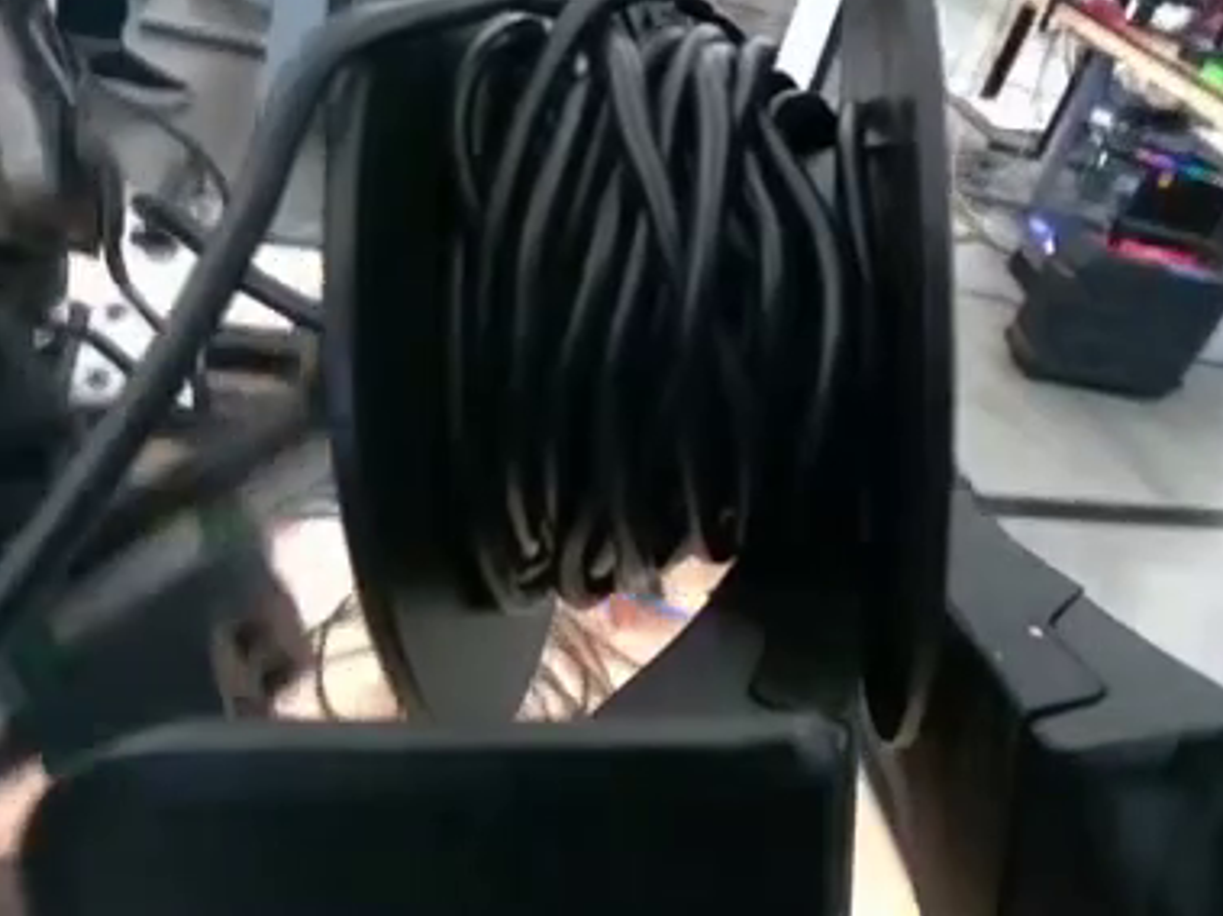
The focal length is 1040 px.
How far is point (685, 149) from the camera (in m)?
0.09
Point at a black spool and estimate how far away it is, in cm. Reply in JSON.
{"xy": [853, 556], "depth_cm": 8.2}
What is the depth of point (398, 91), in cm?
8.4
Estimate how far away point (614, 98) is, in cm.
8.8
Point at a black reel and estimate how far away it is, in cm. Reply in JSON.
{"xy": [640, 349], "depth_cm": 8.7}
